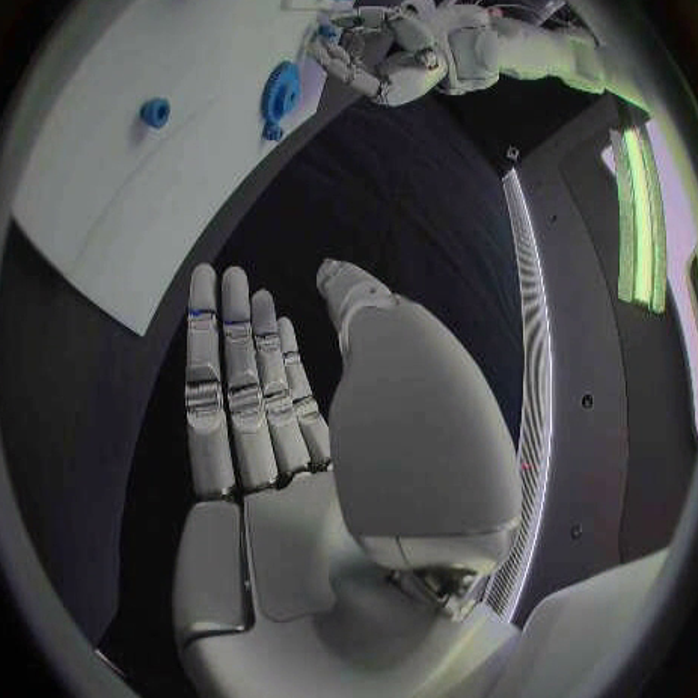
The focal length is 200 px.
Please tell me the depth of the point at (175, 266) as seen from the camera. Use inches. 6.0 inches.
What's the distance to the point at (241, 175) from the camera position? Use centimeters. 19.4 centimeters.
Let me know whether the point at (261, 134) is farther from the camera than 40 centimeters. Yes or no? No.
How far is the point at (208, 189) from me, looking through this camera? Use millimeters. 152 millimeters.
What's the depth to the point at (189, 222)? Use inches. 5.8 inches.
